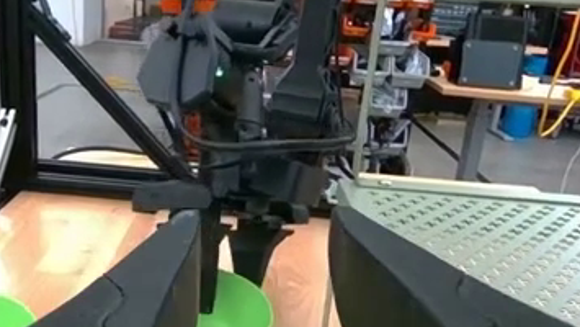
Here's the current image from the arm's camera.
**Question:** Which is more close to camera, pixel (481, 208) or pixel (399, 108)? Answer in JSON.
**Answer:** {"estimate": "pixel (481, 208)"}

**Question:** Can you tell how far pixel (260, 48) is from the camera? [centimetres] Answer in JSON.
**Answer:** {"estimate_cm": 43.0}

**Question:** Give me the range from the camera to pixel (443, 255). [centimetres] Answer in JSON.
**Answer:** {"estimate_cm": 28.1}

**Question:** For this image, determine the depth of pixel (535, 314). [centimetres] Answer in JSON.
**Answer:** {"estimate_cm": 6.9}

**Question:** Where along the depth axis is pixel (118, 5), counting from the camera? [centimetres] Answer in JSON.
**Answer:** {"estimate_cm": 443.8}

**Question:** Compute the depth of pixel (322, 79) in camera coordinates. [centimetres] Answer in JSON.
**Answer:** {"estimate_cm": 45.0}

